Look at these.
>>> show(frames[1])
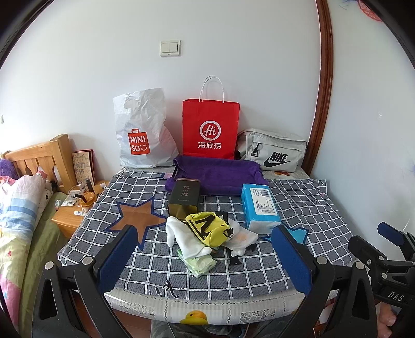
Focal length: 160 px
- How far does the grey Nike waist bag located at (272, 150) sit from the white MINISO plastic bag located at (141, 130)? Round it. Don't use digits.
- fifty-five centimetres
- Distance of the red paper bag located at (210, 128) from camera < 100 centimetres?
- yes
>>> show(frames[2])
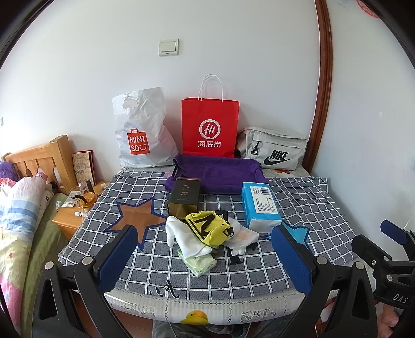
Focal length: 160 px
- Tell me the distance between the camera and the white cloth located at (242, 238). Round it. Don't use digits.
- thirty-six centimetres
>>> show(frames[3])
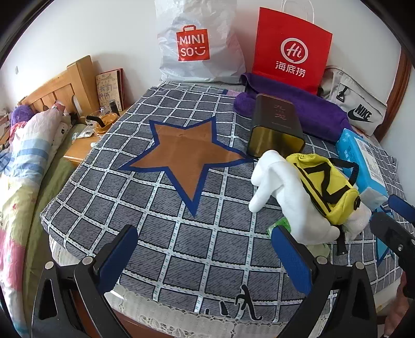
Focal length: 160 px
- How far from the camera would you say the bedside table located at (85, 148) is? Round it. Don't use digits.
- fifty centimetres
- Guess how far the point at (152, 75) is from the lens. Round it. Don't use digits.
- fifty-six centimetres
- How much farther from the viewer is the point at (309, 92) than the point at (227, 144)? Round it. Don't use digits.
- twelve centimetres
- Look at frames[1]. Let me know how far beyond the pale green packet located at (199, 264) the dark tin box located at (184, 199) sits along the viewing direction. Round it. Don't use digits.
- twelve centimetres
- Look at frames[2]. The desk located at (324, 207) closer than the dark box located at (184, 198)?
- no
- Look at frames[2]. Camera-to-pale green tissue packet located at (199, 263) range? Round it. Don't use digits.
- thirty centimetres
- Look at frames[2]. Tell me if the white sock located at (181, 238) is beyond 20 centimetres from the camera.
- yes
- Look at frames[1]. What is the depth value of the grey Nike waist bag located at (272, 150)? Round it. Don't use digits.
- sixty-six centimetres
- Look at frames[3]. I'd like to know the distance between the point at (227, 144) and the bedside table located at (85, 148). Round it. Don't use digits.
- fifty-eight centimetres
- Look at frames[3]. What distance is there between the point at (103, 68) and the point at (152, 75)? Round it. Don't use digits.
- twenty-nine centimetres
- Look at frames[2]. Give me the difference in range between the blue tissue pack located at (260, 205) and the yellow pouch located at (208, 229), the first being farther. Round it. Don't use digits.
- seven centimetres
